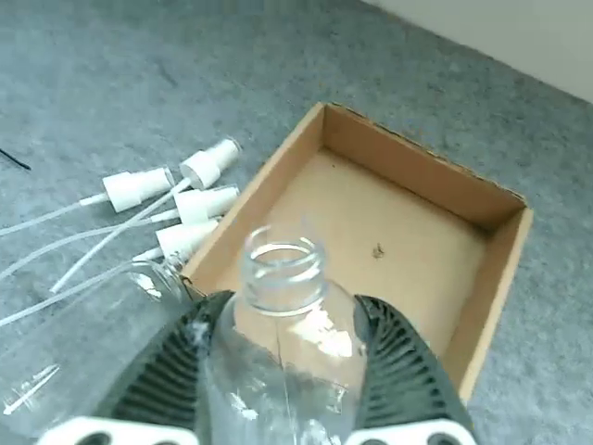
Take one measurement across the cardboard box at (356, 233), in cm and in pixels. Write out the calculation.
Physical span ≈ 15.8 cm
Opposite edges: (246, 188), (506, 295)
Span in pixels = √((506 − 246)² + (295 − 188)²) = 281 px
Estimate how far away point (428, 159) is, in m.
0.279
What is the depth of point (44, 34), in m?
0.352
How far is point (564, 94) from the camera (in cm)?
37.7
